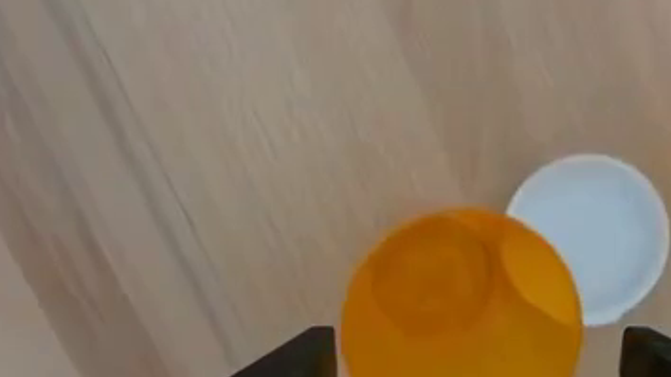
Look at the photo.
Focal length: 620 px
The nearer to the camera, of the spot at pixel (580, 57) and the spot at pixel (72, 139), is the spot at pixel (580, 57).
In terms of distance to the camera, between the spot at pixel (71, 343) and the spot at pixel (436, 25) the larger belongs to the spot at pixel (71, 343).
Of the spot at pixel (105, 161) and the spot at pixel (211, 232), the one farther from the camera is the spot at pixel (105, 161).
